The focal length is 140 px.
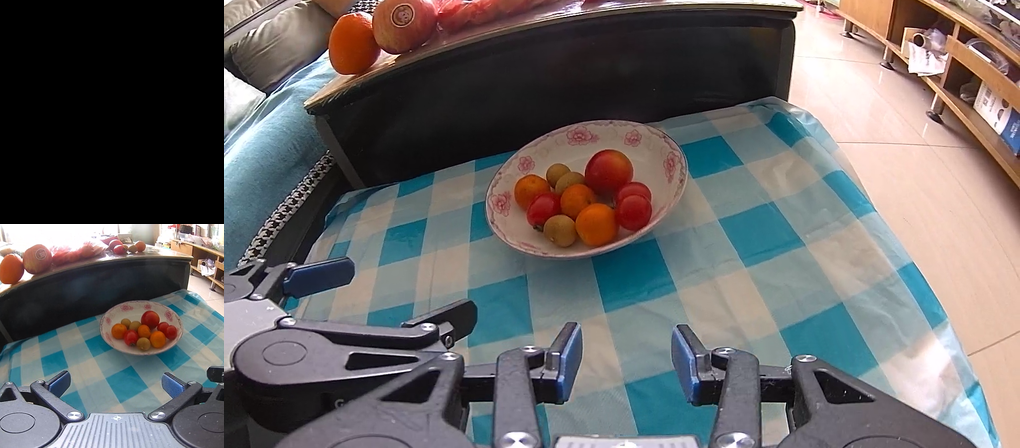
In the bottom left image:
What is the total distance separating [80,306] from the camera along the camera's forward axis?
1.210 ft

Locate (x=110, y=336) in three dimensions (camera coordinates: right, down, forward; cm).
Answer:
(-0.4, 0.2, 30.4)

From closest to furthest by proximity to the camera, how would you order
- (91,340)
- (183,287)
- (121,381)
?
(121,381) → (91,340) → (183,287)

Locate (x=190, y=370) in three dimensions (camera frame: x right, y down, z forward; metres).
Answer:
(0.150, 0.066, 0.237)

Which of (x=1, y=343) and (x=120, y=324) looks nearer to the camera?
(x=120, y=324)

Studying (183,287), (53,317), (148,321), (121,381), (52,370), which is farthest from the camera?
(183,287)

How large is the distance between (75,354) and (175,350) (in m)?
0.213

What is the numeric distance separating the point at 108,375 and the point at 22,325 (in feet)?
0.991

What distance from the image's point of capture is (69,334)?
1.143 ft

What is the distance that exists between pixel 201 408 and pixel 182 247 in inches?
72.11

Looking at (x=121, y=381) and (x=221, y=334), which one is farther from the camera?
(x=221, y=334)

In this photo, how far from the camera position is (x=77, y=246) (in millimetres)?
318

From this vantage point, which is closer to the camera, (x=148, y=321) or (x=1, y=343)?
(x=148, y=321)

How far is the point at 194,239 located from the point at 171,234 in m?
0.620

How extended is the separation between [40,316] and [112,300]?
0.209 m

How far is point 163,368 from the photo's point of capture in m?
0.252

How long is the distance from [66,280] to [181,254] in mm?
358

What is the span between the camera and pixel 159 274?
1.247 ft

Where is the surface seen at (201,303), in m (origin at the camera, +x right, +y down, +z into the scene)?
(0.270, -0.102, 0.363)

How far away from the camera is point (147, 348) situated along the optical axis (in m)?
0.266

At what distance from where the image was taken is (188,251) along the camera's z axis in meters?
1.224

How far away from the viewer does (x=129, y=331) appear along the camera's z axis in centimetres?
28.3

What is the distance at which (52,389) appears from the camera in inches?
3.92
